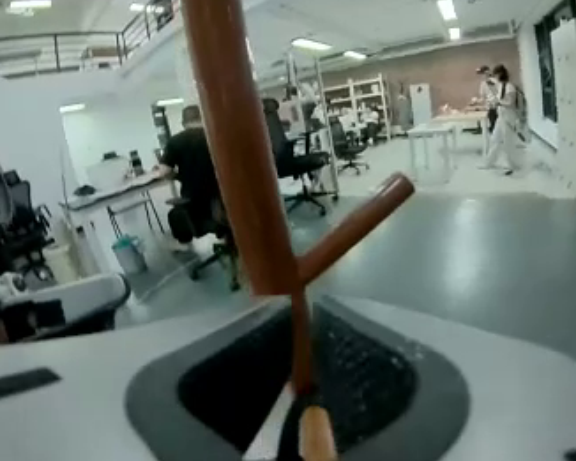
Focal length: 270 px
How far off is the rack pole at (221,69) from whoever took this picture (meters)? Around 0.117m.
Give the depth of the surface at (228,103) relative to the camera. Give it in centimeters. That's 12.5cm.
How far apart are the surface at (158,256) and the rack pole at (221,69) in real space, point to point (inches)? Estimated: 114.1in.
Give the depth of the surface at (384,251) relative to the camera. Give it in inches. Roughly 79.2in.
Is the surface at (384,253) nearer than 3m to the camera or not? Yes
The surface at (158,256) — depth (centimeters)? Close to 267.8cm.
